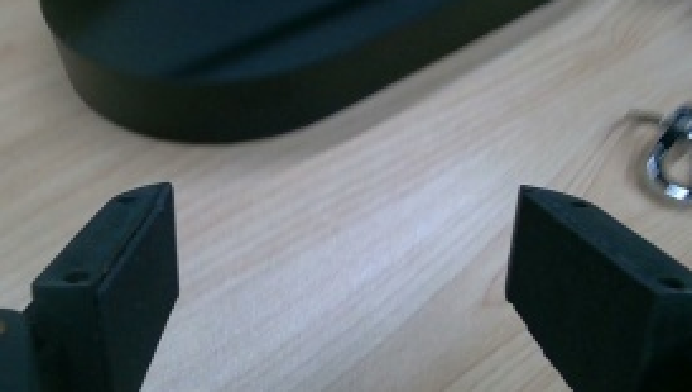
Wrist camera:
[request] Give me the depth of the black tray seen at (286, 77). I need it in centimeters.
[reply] 19.2 centimeters
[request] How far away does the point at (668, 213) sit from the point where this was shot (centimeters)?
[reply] 19.6 centimeters
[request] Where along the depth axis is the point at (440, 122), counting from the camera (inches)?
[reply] 8.6 inches
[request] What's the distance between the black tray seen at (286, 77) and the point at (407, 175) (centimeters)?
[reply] 5.6 centimeters
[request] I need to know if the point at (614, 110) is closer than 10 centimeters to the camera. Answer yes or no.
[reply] no
